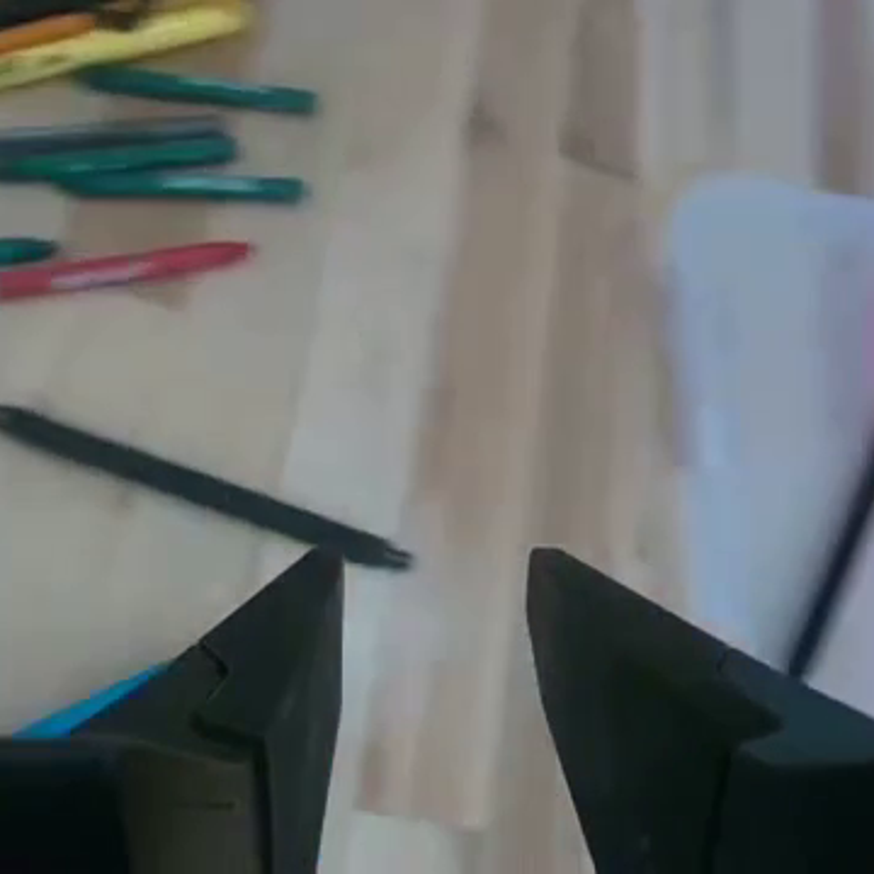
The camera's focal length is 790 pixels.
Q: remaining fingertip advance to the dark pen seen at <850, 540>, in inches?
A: 7.3in.
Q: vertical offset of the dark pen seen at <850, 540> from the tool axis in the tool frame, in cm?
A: 9.1cm down.
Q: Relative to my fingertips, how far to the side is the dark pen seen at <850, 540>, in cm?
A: 18.4cm right.
